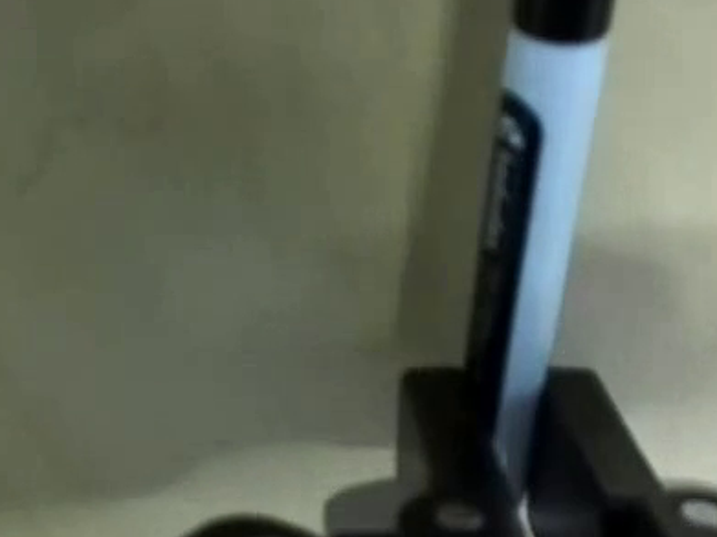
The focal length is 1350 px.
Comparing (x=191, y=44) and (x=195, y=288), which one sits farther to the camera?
(x=195, y=288)

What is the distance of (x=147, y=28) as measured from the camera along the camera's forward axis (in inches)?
5.73

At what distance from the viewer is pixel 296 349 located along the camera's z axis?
17.6 cm

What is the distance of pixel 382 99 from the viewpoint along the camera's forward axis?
0.508 feet

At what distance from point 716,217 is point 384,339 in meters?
0.044

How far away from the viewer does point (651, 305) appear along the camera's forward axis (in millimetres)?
180

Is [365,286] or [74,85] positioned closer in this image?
[74,85]

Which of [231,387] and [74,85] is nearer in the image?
[74,85]

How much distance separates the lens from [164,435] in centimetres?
18.3

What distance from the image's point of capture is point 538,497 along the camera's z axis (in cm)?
16.5

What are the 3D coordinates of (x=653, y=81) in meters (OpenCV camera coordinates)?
(0.034, -0.021, 0.158)

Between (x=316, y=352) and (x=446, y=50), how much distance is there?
0.151 feet

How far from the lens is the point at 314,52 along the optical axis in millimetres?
150

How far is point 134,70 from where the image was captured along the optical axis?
14.8cm

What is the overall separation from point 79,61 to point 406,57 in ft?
0.119

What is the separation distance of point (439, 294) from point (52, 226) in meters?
0.050

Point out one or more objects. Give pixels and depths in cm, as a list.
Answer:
- pen (551,134): 14.2 cm

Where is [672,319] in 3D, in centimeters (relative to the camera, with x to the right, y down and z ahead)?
(4.1, 0.7, 18.2)
